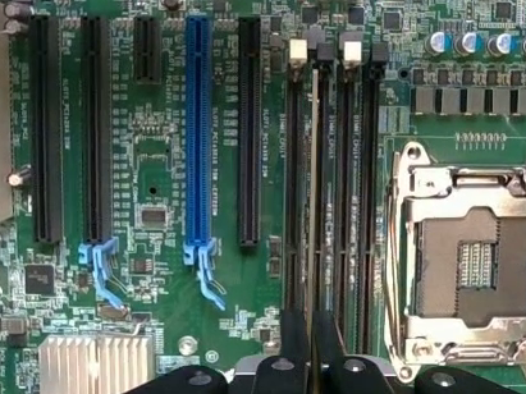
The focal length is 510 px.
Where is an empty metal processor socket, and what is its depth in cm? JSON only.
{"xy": [476, 259], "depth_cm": 21.3}
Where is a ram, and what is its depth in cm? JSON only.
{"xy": [314, 182], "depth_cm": 20.7}
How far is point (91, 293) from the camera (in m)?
0.211
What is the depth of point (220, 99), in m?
0.208
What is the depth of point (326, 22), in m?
0.207
